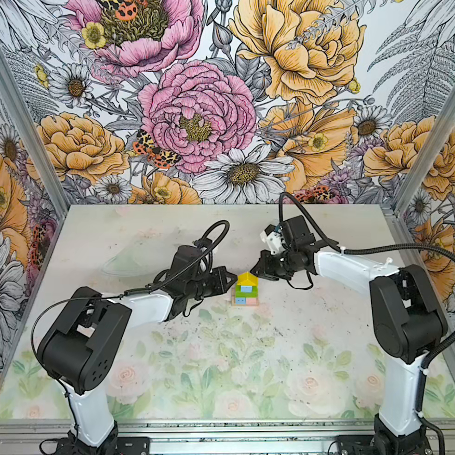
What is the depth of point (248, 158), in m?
1.116
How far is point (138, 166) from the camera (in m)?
1.137
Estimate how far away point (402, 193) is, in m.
1.214
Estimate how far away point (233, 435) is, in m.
0.795
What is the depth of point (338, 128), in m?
1.040
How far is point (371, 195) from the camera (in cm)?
125.5
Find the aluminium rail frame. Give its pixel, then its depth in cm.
(180, 450), 77.6 cm
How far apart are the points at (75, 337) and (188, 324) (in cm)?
46.9
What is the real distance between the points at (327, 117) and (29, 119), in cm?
84.9
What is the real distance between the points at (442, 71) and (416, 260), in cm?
56.7
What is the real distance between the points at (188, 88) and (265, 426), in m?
0.873
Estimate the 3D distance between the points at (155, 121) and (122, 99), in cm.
10.6
